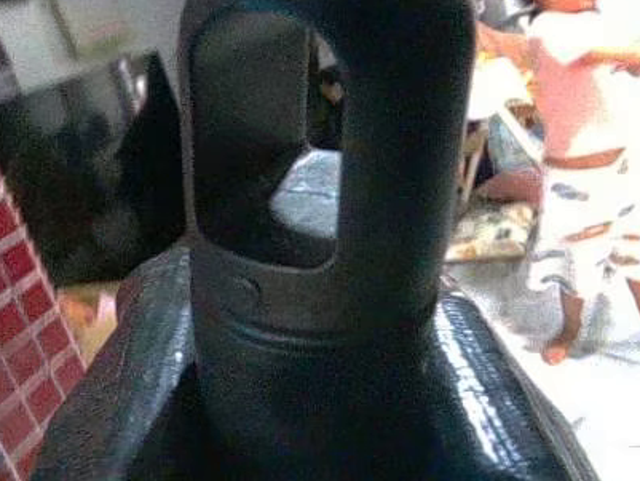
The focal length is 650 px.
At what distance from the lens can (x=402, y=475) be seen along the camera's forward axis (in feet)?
0.214

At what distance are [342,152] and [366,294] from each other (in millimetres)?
13

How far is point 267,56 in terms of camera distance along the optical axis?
0.064 metres

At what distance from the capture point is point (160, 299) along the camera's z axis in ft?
0.235

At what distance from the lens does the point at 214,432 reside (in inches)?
2.48

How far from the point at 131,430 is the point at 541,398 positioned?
0.135 feet

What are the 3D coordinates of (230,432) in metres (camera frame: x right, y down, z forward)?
(-0.009, 0.018, 0.062)

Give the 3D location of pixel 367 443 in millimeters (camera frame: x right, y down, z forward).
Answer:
(4, 19, 62)

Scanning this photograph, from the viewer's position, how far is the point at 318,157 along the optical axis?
7.4 cm

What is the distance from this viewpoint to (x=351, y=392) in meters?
0.059

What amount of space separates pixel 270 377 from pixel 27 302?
733 mm

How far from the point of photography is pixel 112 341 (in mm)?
70

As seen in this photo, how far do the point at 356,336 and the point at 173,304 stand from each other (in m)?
0.023

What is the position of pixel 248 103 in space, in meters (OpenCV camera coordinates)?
(-0.007, -0.014, 0.064)

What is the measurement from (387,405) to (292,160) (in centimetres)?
2.6

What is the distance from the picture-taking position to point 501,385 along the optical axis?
66 millimetres

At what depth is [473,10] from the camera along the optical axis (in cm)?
6.1
